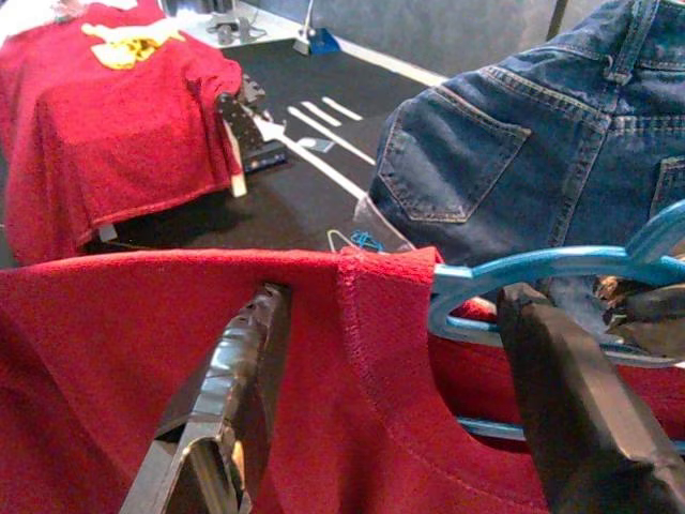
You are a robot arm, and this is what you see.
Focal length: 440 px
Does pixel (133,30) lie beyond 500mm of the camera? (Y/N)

Y

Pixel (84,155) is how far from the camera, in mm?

About 1029mm from the camera.

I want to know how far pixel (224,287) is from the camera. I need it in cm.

About 10.9cm from the camera.

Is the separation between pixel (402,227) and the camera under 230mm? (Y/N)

N

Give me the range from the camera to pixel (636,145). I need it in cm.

Depth: 31.4cm.

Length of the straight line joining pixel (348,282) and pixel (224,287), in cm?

Somewhere around 3.2cm.

